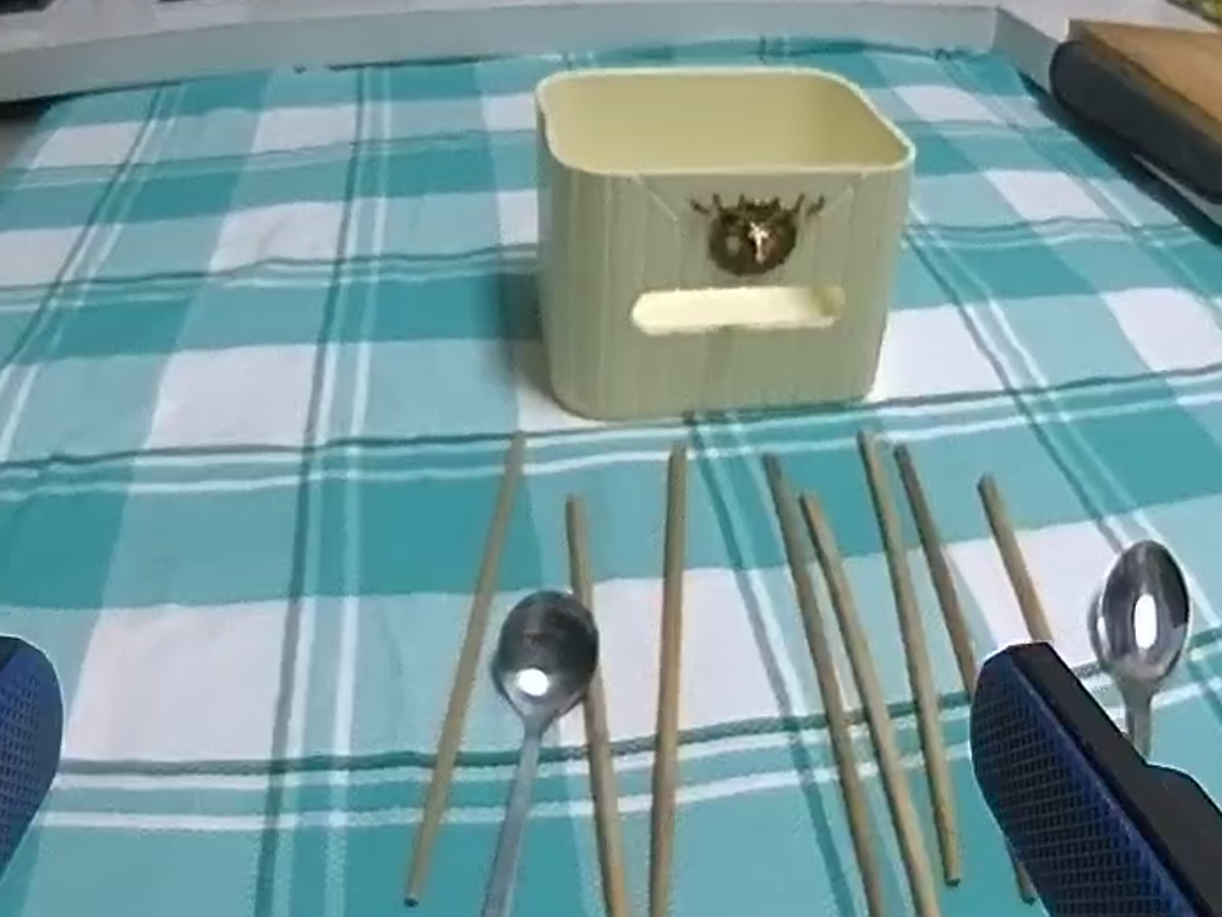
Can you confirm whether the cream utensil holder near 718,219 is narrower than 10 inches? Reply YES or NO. YES
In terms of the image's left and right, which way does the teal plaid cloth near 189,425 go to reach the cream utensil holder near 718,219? right
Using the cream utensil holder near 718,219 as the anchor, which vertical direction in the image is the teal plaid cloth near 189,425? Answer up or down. down
